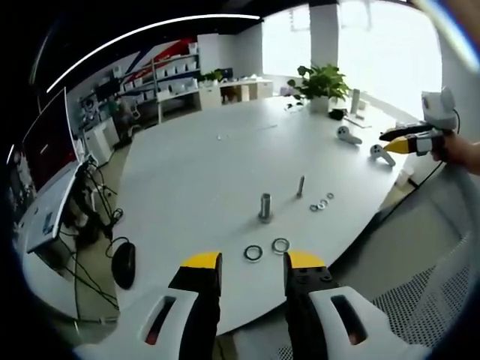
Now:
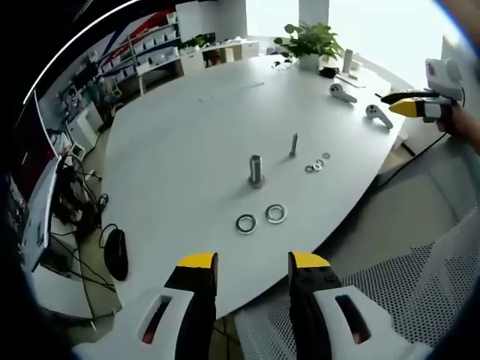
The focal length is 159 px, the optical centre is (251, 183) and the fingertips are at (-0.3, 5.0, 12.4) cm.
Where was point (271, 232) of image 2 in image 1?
[276, 262]
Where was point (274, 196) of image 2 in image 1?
[280, 231]
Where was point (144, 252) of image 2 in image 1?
[153, 267]
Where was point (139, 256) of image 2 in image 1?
[146, 270]
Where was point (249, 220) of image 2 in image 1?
[257, 250]
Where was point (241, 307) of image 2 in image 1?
[242, 326]
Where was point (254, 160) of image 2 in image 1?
[265, 197]
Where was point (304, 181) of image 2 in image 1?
[308, 219]
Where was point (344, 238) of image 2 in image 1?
[343, 274]
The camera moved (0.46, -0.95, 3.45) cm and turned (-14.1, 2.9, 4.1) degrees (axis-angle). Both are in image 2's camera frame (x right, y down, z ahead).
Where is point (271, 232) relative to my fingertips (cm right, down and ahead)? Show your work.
Match in image 1: (276, 262)
Lens distortion: too large to triangulate
Estimated depth ≈ 25.0 cm
Right of the camera ≈ 3.4 cm
Down from the camera ≈ 8.2 cm
Offset = (right, down, depth) - fingertips = (3.4, 8.2, 25.0) - (-0.3, 5.0, 12.4) = (3.7, 3.2, 12.6) cm
Would the fingertips close on that exact spot? no
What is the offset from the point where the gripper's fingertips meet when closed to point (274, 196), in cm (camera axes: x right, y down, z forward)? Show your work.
Match in image 1: (280, 231)
Lens distortion: small
Corrected for the turn = (280, 231) rotated by (14.1, -2.9, -4.1) degrees = (273, 189)
Parallax in y = 189 - 196 = -7 px, too small to triangulate
Estimated depth ≈ 28.8 cm
Right of the camera = (x - centre x) * depth / focal length = (274 - 251) * 28.8 / 159 = 4.2 cm
Down from the camera = (y - centre y) * depth / focal length = (196 - 183) * 28.8 / 159 = 2.4 cm
Offset = (right, down, depth) - fingertips = (4.2, 2.4, 28.8) - (-0.3, 5.0, 12.4) = (4.5, -2.6, 16.4) cm
Would the fingertips close on that exact spot? no
